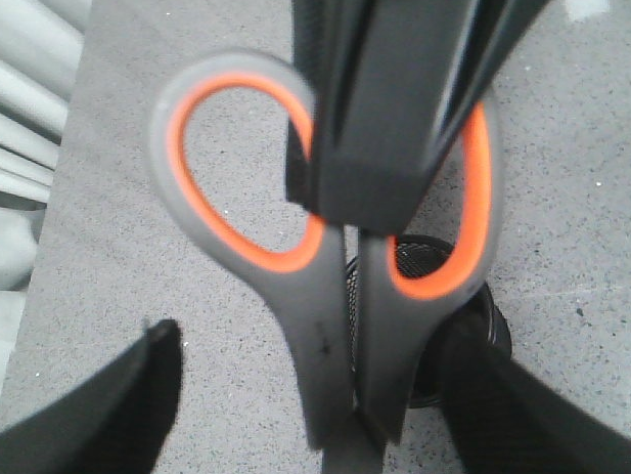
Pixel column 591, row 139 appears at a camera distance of 350 millimeters.
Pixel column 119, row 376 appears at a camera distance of 87 millimeters.
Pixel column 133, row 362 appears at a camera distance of 91 millimeters.
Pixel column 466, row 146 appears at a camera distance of 107 millimeters.
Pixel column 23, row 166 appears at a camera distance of 593 millimeters.
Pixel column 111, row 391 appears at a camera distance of 82 millimeters.
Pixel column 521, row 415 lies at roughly 80 millimeters from the camera.
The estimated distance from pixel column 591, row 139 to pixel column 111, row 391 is 361 millimeters.
